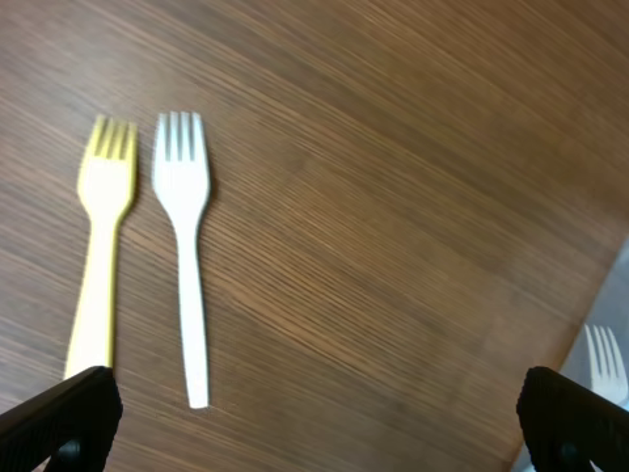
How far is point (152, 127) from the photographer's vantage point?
0.239 metres

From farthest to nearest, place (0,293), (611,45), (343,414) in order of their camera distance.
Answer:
1. (611,45)
2. (343,414)
3. (0,293)

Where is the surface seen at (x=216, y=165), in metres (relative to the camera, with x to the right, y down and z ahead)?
(-0.056, -0.040, 0.246)

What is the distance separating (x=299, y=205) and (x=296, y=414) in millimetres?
127

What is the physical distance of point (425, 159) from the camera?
27.0 cm

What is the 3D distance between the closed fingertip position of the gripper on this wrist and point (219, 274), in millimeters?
162

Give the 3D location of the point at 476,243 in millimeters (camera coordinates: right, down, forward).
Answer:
(107, 5, 278)

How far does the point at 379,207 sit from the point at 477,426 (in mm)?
162

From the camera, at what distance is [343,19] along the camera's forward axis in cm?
25.8

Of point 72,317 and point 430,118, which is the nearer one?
point 72,317

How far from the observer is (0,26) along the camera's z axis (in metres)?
0.224

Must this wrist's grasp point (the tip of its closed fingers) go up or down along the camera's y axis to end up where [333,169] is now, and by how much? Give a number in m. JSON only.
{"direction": "up", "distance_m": 0.074}

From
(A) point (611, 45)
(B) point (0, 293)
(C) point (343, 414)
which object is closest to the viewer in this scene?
(B) point (0, 293)

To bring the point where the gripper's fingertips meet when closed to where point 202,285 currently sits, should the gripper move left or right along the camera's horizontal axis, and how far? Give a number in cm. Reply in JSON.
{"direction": "left", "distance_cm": 6.5}

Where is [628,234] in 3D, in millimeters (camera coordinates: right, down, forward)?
(228, -1, 301)

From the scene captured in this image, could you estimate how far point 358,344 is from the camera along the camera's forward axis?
0.866 feet

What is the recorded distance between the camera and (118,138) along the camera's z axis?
0.231 m

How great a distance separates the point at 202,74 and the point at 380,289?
0.542 feet

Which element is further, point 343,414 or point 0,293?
point 343,414

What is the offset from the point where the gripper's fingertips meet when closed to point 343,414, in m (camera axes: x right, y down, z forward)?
(0.017, 0.077, 0.168)

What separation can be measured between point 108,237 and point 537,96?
0.936 feet

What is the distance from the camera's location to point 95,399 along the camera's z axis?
0.087 meters

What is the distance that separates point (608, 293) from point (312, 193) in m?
0.226

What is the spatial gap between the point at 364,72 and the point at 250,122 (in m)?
0.077

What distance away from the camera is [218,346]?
0.813 feet

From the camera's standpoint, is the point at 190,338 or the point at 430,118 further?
the point at 430,118

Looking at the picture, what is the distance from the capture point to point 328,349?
260 mm
